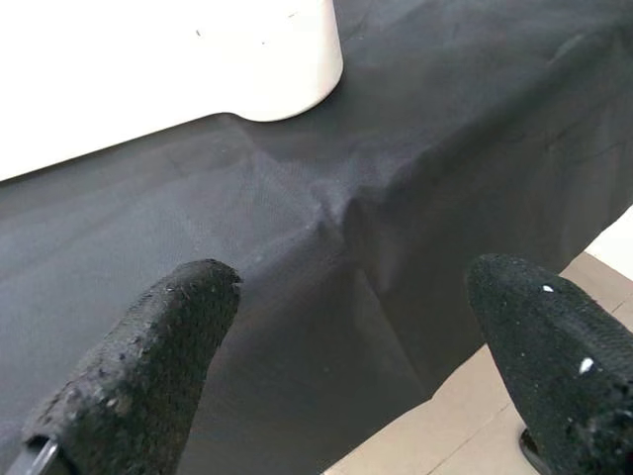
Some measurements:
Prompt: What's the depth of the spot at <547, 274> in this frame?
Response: 3.3 inches

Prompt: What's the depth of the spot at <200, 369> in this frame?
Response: 3.2 inches

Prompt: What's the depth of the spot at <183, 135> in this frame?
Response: 8.7 inches

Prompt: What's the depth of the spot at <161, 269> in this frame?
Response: 6.9 inches

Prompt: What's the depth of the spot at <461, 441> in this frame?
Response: 29.2 inches

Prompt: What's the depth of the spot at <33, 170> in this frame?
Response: 8.4 inches

